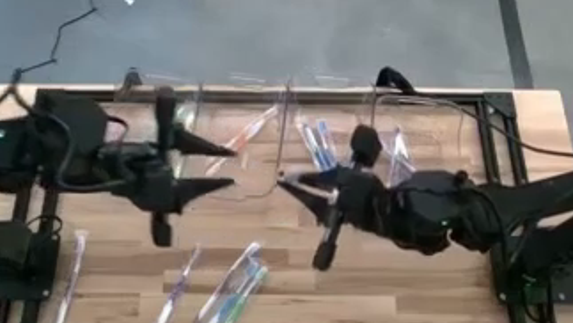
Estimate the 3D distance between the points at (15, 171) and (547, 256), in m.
0.777
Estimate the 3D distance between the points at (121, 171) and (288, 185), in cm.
21.1
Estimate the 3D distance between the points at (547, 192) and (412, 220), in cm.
17.4
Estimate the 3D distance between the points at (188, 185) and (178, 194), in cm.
2.2
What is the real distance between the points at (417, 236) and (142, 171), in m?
0.329
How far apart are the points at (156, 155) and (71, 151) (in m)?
0.083
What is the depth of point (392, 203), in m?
0.676
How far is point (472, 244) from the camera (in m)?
0.652
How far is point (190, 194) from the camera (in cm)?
65.7
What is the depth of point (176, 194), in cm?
65.2
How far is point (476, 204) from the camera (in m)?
0.677
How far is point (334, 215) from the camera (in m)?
0.704
